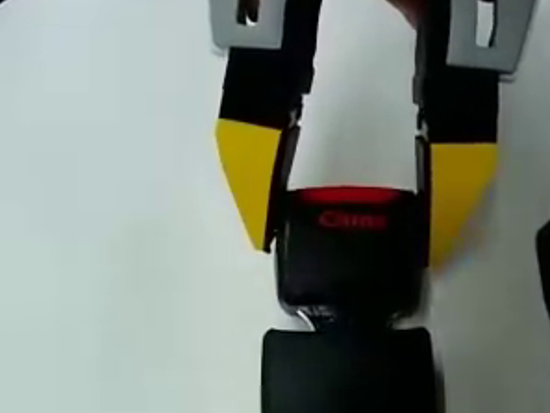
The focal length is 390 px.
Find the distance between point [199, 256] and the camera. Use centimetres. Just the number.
16.1

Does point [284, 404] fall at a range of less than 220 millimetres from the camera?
yes

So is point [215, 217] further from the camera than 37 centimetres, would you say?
no

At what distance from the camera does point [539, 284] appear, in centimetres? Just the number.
12.7

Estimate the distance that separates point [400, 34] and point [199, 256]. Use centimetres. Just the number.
18.0

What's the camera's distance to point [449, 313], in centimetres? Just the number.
12.9

